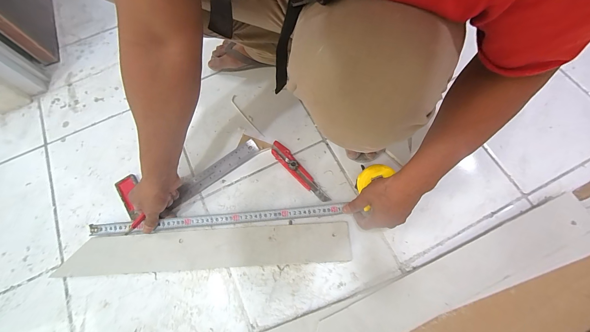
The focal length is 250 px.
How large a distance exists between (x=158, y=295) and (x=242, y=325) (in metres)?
0.170

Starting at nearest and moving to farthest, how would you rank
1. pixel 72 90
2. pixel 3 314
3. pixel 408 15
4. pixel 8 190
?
pixel 408 15 → pixel 3 314 → pixel 8 190 → pixel 72 90

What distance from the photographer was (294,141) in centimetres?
56.9

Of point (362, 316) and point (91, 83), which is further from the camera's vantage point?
point (91, 83)

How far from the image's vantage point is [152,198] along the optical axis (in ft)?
1.429

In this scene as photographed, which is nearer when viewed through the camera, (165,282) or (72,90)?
(165,282)

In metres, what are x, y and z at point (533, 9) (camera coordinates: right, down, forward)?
(0.182, -0.119, 0.189)

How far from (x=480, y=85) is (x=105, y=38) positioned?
89.3 centimetres

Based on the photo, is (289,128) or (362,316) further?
(289,128)

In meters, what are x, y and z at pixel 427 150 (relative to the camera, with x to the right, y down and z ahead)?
(0.200, -0.023, 0.374)

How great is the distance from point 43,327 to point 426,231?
0.733m

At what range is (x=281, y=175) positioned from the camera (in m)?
0.541

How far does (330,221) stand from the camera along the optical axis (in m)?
0.497

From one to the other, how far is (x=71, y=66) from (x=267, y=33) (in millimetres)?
552

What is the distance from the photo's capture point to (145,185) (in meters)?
0.425

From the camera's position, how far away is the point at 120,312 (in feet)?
1.512

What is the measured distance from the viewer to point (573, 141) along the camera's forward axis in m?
0.522

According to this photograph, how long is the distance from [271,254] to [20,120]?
0.707 metres

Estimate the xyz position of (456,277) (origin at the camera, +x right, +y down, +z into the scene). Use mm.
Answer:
(275, 190, 423)

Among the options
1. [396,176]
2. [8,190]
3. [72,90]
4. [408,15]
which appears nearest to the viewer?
[408,15]

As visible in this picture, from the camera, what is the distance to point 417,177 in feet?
1.246

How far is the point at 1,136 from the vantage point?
1.960 ft

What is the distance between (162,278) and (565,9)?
2.076ft
